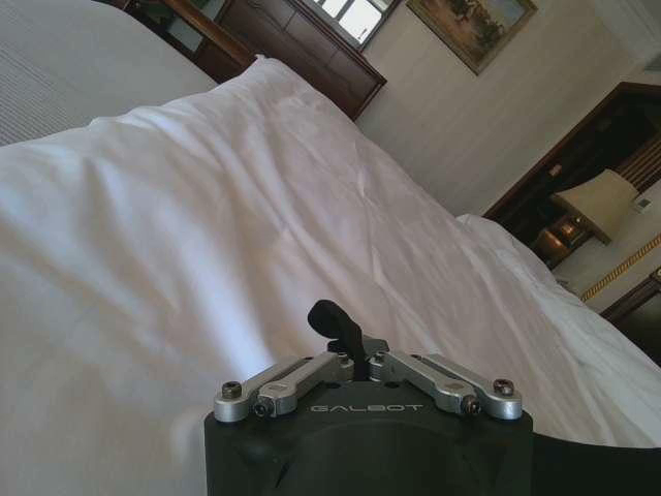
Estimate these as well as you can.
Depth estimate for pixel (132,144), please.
0.30 m
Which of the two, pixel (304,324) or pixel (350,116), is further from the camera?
Pixel (350,116)
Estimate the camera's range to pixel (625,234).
2.41 m
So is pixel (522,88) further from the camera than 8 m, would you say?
No
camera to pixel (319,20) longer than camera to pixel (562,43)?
No
